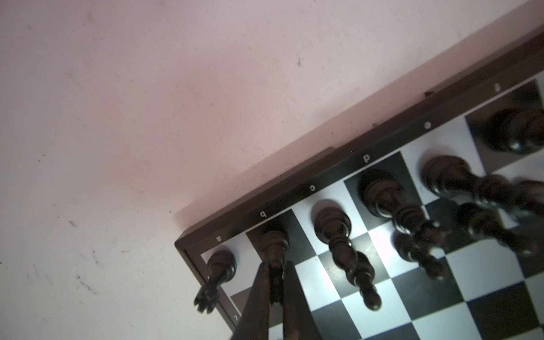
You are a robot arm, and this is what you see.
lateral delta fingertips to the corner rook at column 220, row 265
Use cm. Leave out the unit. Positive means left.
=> +3.0
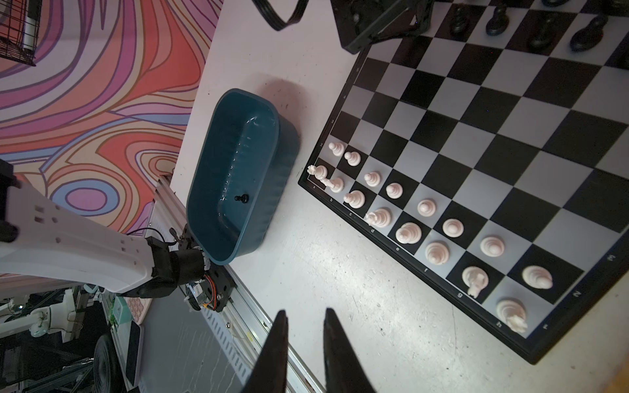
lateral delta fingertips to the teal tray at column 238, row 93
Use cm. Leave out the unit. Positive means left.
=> +9.6
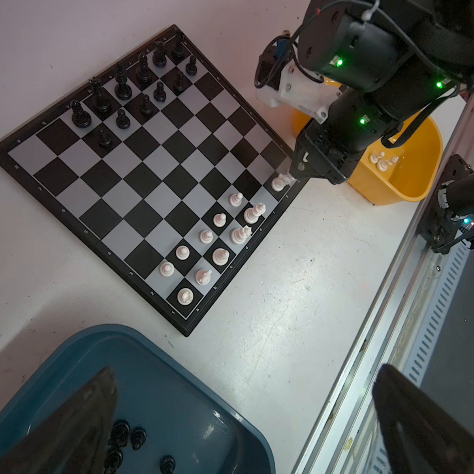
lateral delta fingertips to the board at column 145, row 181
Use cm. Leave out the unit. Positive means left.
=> +11.5
